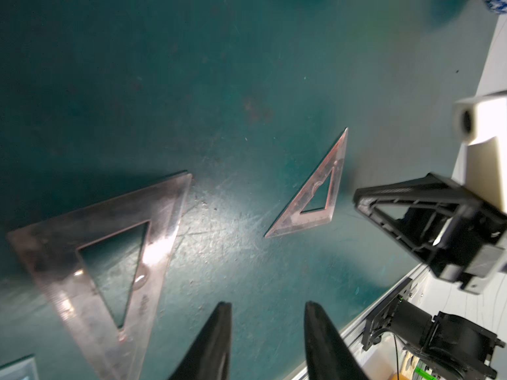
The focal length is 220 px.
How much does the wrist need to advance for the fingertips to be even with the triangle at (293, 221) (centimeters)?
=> Approximately 9.3cm.
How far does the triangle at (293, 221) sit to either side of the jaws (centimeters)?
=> For the triangle at (293, 221): 2.0cm to the right.
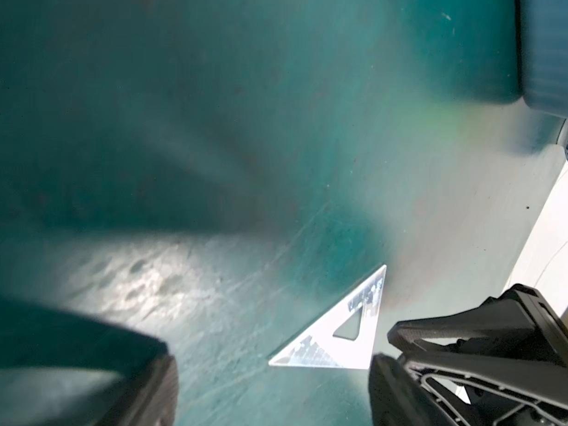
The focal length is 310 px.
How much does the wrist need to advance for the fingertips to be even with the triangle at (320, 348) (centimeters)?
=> Approximately 6.2cm.
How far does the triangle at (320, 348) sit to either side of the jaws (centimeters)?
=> For the triangle at (320, 348): 2.7cm to the right.
